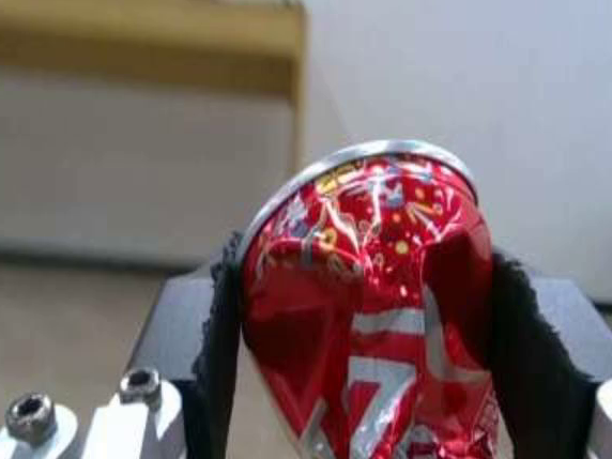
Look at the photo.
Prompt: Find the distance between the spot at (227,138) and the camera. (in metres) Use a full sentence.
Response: The spot at (227,138) appears at a camera distance of 2.11 m.

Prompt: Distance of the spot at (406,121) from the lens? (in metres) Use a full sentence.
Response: In this image, the depth of the spot at (406,121) is roughly 2.15 m.

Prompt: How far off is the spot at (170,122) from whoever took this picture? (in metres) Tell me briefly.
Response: The spot at (170,122) sits 2.09 m from the camera.

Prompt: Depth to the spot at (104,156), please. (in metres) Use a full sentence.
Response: The spot at (104,156) appears at a camera distance of 2.11 m.

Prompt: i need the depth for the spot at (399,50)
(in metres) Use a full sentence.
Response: The camera is separated from the spot at (399,50) by 2.11 m.

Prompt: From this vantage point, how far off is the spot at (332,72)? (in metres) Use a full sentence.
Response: The range from the camera to the spot at (332,72) is 2.11 m.

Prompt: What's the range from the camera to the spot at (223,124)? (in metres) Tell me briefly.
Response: The depth of the spot at (223,124) is 2.10 m.

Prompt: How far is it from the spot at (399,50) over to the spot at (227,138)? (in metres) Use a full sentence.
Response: The actual distance between the spot at (399,50) and the spot at (227,138) is close to 0.73 m.

